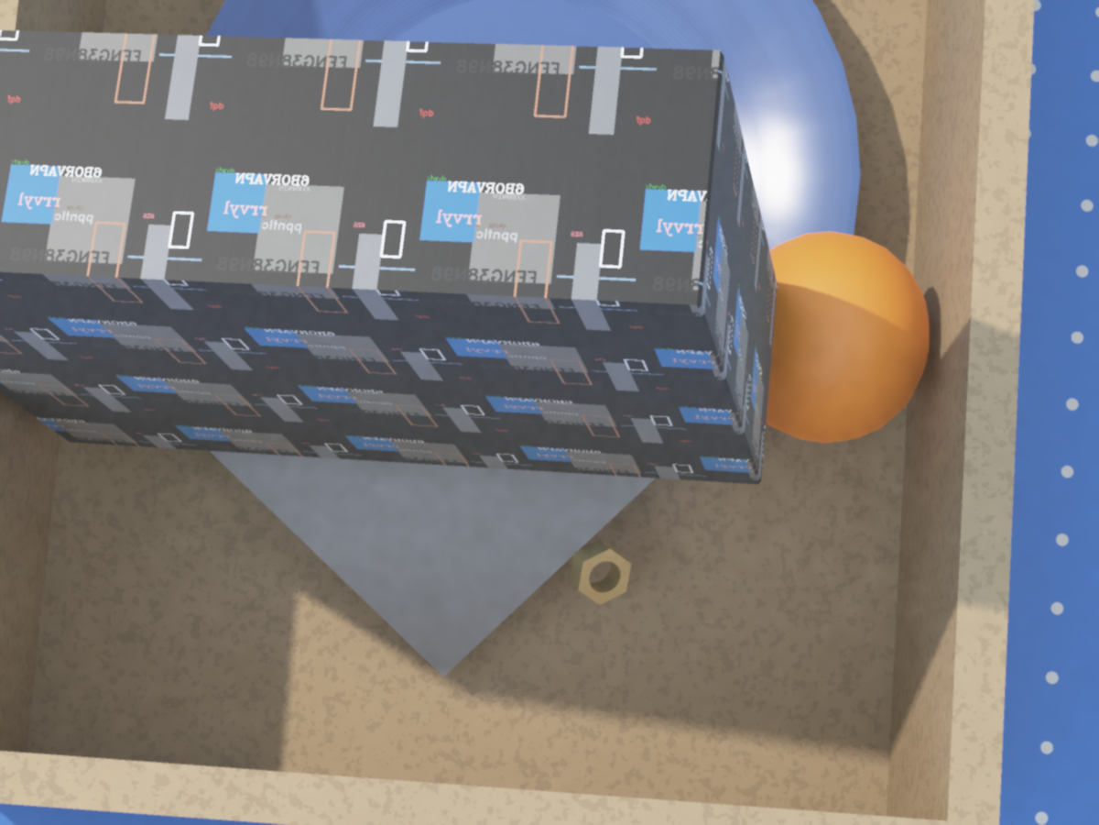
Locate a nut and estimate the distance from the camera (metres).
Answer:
(610, 582), 0.752 metres

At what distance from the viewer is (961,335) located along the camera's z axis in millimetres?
685

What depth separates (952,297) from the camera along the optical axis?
27.82 inches

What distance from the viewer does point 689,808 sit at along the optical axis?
2.129 ft

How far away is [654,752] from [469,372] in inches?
7.92

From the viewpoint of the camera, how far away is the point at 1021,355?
791 millimetres

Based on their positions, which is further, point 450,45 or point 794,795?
point 794,795

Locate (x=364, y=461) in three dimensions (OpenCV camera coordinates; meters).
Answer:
(-0.057, 0.015, 0.743)

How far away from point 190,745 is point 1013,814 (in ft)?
0.857

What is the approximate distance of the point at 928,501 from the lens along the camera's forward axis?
2.376ft

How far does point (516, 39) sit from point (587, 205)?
0.262 m

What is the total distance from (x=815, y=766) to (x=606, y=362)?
0.226 meters

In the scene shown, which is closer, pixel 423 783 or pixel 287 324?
pixel 287 324

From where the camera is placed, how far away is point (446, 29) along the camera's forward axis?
0.801 m

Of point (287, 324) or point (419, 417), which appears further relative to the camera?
point (419, 417)

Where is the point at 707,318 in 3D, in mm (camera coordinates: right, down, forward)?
(36, -21, 553)

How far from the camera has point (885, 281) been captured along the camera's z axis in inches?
27.90

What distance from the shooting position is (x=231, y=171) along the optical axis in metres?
0.567
